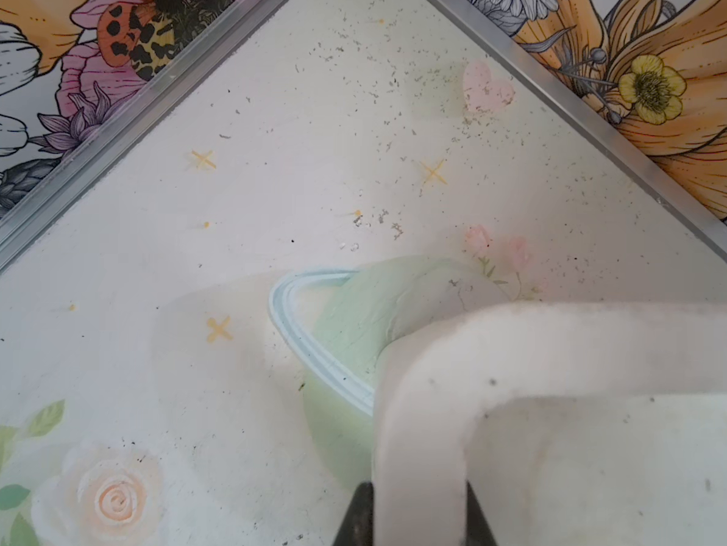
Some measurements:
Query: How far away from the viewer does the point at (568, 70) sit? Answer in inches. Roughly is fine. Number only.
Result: 14
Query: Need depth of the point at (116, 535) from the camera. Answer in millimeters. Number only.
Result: 325
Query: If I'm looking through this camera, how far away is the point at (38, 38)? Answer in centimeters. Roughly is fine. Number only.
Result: 32
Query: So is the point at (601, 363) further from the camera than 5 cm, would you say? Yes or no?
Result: yes
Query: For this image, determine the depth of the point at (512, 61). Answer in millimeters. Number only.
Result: 379
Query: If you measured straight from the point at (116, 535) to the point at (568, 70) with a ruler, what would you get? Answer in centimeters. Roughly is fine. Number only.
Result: 51
